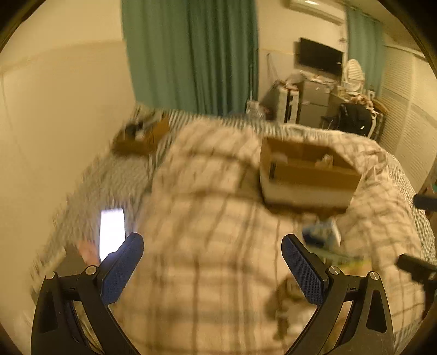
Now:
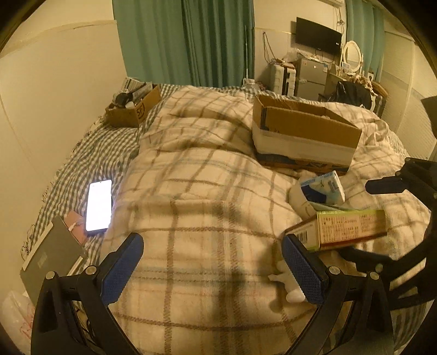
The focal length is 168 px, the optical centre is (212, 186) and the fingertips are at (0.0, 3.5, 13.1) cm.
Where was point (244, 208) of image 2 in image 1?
[254, 262]
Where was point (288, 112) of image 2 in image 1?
[295, 166]
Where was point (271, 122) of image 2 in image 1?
[279, 173]
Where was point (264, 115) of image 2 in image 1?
[273, 169]
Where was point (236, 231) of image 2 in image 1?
[248, 280]
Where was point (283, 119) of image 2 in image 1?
[290, 172]
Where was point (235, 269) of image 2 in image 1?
[246, 310]
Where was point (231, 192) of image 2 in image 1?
[243, 247]
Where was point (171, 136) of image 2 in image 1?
[185, 181]
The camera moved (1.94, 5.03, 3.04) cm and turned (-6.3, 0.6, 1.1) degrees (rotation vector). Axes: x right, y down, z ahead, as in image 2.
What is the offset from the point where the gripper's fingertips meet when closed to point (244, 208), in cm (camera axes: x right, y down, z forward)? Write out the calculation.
In image 1: (254, 262)
Lens distortion: too large to triangulate
Estimated depth ~ 16.8 cm
Right of the camera = (x - centre x) * depth / focal length = (244 - 212) * 16.8 / 168 = 3.2 cm
Down from the camera = (y - centre y) * depth / focal length = (208 - 186) * 16.8 / 168 = 2.2 cm
From the fingertips = (right, down, depth) - fingertips = (3.2, 2.2, 16.8) - (0.0, 3.5, 13.1) = (3.2, -1.3, 3.7) cm
Would the fingertips close on that exact spot? no
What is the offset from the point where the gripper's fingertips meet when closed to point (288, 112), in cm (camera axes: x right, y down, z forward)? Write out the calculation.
In image 1: (295, 166)
Lens distortion: too large to triangulate
Estimated depth ~ 23.3 cm
Right of the camera ~ 12.3 cm
Down from the camera ~ -11.9 cm
From the fingertips = (right, down, depth) - fingertips = (12.3, -11.9, 23.3) - (0.0, 3.5, 13.1) = (12.3, -15.4, 10.2) cm
Would the fingertips close on that exact spot? no
